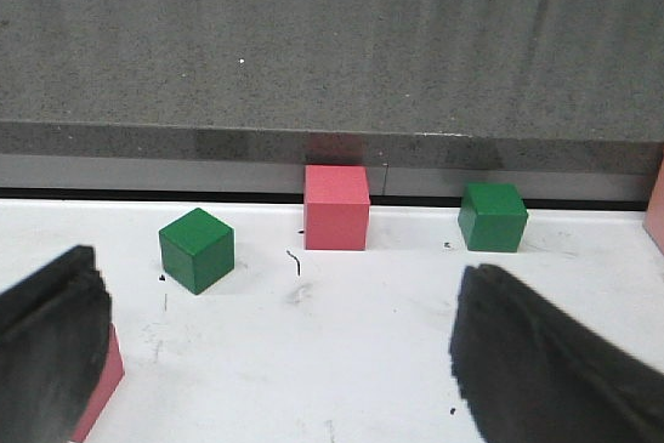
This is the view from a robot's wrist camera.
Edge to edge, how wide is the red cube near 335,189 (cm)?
5.8 cm
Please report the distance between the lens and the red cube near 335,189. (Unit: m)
0.563 m
